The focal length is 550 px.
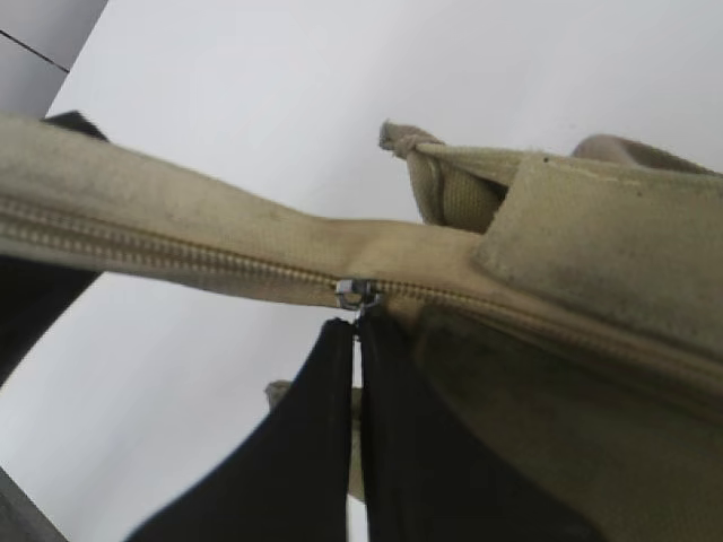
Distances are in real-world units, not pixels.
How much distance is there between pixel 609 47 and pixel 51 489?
0.50 m

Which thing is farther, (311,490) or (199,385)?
(199,385)

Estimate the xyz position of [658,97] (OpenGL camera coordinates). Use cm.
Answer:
(15.6, 8.2, -29.8)

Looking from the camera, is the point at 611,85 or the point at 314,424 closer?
the point at 314,424

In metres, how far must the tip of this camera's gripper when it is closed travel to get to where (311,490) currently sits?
0.06

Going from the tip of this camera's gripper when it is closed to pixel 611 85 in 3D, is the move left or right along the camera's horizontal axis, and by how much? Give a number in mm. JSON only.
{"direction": "right", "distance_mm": 138}

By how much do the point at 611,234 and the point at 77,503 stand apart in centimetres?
45.5

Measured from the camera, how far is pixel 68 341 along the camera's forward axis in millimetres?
459

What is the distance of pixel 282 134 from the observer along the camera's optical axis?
40.5cm

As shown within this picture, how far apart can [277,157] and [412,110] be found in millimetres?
106

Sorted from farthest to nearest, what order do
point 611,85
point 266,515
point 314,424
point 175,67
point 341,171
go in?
point 175,67
point 341,171
point 611,85
point 314,424
point 266,515

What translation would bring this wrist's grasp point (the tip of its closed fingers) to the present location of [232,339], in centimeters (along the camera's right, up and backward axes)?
(-9.1, -3.6, -26.7)

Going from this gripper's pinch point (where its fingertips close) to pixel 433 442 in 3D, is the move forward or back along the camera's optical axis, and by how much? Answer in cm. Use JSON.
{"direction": "back", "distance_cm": 4.6}

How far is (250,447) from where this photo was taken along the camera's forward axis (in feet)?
0.24

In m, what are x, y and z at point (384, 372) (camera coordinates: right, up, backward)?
(0.003, -0.021, -0.094)

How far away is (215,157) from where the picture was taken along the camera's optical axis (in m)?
0.43

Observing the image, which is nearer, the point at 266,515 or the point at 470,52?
the point at 266,515

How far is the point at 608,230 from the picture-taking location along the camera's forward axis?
11.3 cm

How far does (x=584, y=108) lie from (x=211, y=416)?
0.31 meters

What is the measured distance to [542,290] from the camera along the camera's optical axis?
0.11 meters

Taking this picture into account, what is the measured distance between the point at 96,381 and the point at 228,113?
0.23 m

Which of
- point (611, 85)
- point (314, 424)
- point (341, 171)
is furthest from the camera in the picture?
point (341, 171)

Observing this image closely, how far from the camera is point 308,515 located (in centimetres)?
5.8

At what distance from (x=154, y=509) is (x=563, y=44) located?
0.41 m

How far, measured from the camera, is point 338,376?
0.306 ft

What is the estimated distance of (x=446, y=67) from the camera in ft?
1.17

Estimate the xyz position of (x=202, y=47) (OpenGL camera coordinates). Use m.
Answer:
(-0.133, 0.167, -0.458)
